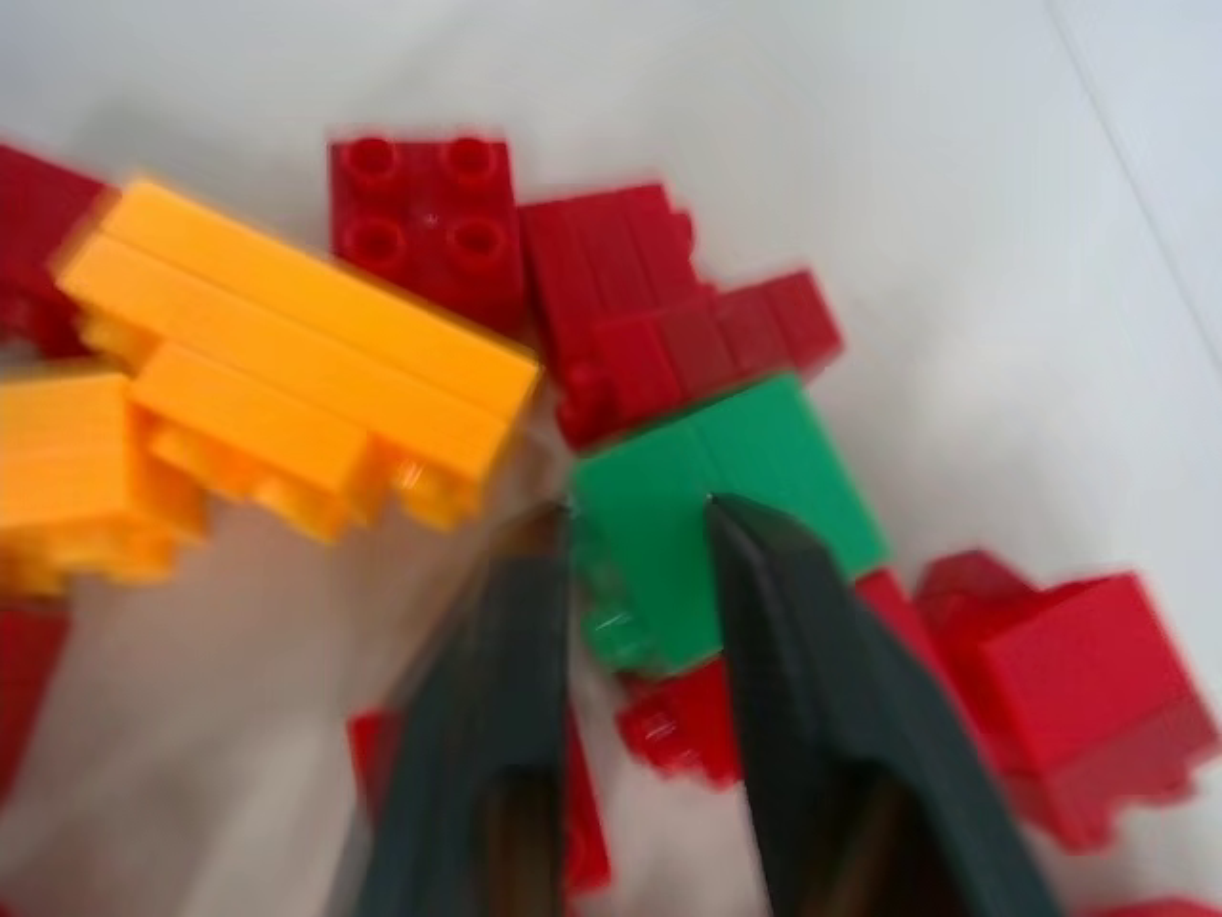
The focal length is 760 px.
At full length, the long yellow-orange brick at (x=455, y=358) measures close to 0.058m.
